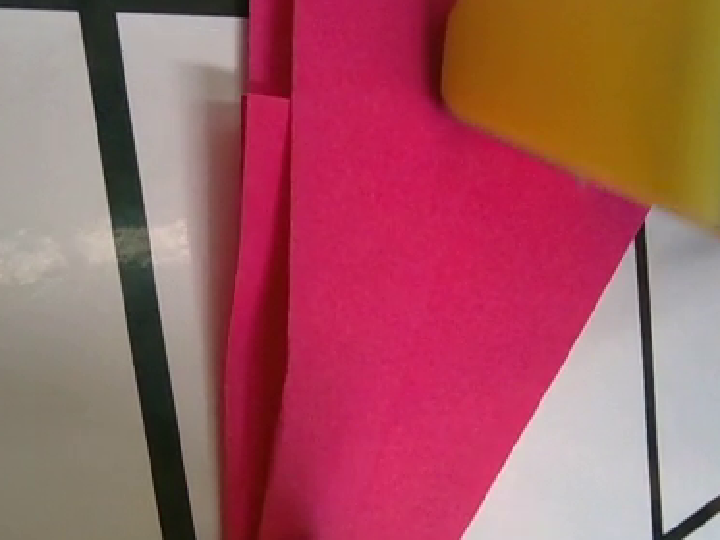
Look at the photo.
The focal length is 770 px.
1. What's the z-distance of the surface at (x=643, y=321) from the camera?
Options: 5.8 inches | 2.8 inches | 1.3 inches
5.8 inches
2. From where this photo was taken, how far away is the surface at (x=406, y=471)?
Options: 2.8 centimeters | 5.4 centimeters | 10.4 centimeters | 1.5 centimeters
10.4 centimeters
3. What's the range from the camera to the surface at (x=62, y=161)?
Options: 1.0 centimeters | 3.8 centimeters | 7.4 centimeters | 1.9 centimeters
7.4 centimeters
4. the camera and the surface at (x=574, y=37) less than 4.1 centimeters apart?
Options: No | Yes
No
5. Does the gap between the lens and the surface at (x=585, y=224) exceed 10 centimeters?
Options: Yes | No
Yes
